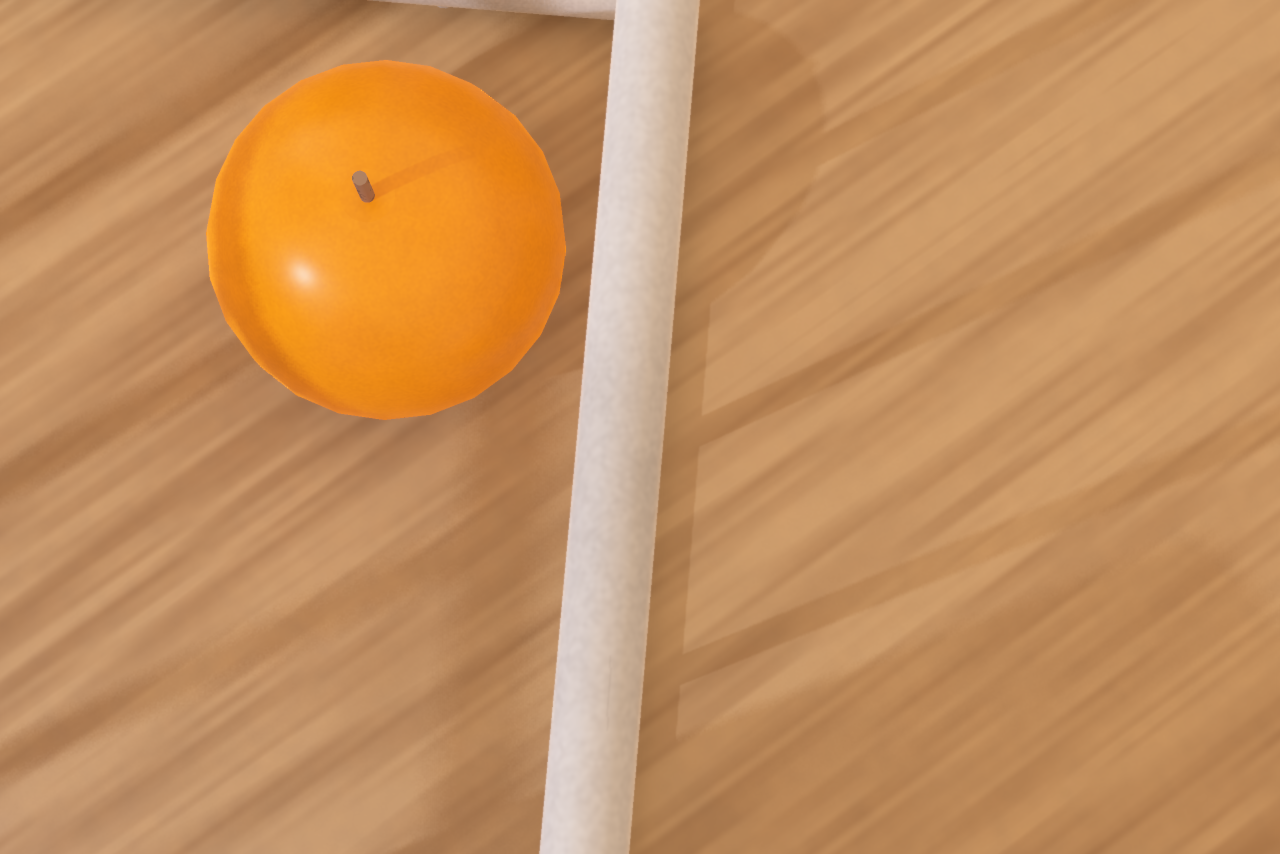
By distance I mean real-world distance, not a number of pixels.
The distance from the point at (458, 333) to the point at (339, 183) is 3 cm.
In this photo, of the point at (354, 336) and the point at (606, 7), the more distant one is the point at (606, 7).
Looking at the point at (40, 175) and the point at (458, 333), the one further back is the point at (40, 175).
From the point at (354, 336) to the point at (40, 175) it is 10 cm.
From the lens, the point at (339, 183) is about 35 cm away.
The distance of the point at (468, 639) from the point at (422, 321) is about 7 cm.
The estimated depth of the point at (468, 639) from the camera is 39 cm.
